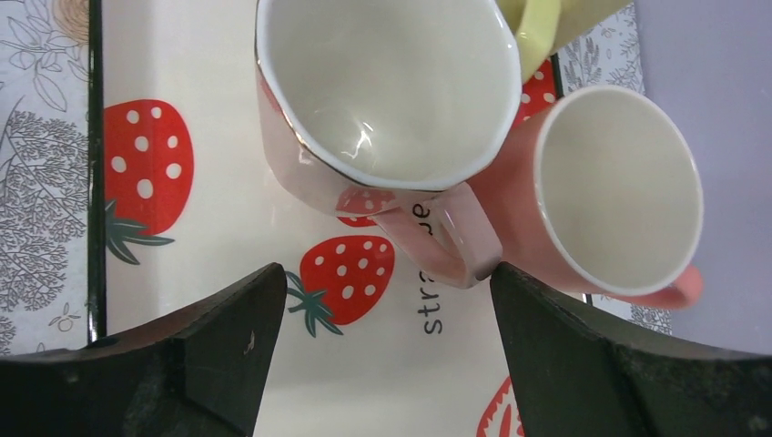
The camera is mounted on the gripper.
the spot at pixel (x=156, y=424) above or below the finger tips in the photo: below
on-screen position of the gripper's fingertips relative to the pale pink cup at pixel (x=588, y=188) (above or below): below
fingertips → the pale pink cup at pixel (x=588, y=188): 11.5 centimetres
